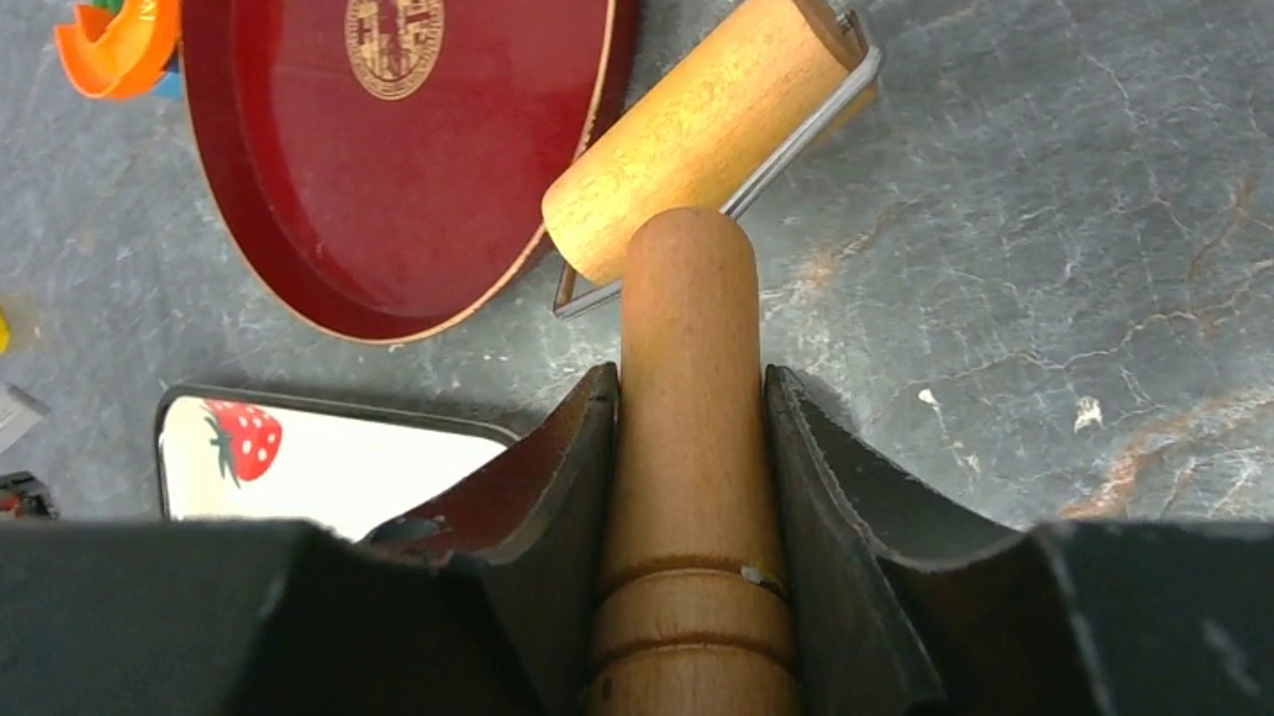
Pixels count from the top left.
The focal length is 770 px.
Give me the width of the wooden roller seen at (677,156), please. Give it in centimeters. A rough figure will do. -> 3 centimeters.
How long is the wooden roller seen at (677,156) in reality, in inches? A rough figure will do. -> 4 inches.
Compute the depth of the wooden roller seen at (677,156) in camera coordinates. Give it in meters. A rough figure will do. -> 0.20 meters.
